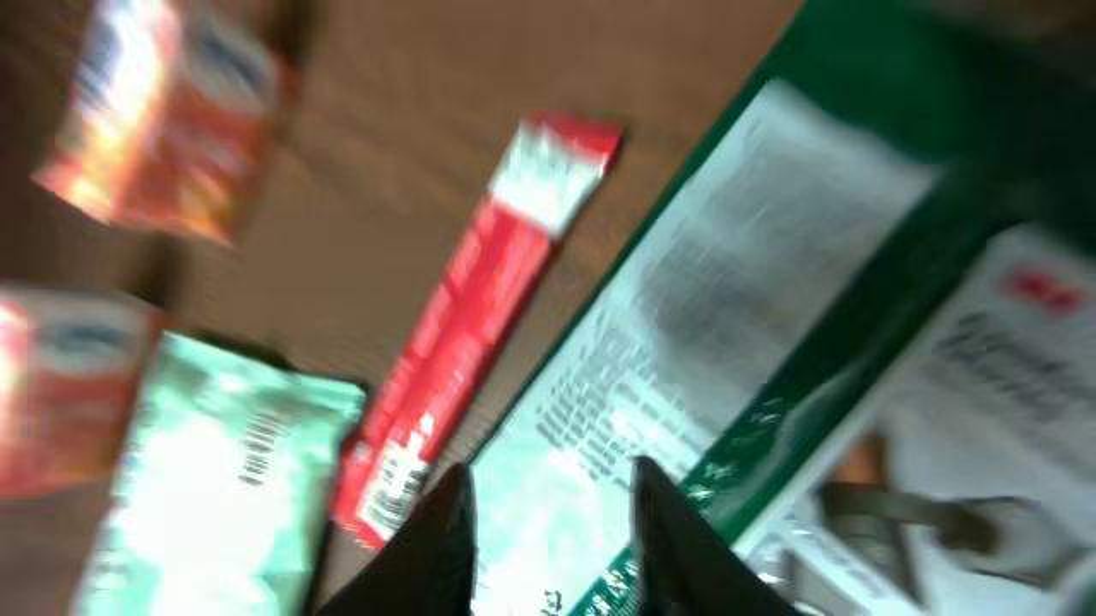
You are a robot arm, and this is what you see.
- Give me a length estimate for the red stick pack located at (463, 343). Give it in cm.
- About 16.0 cm.
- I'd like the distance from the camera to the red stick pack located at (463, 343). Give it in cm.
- About 17.5 cm.
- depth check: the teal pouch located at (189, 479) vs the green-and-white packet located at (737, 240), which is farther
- The teal pouch.
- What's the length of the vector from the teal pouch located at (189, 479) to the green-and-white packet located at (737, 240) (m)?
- About 0.198 m.
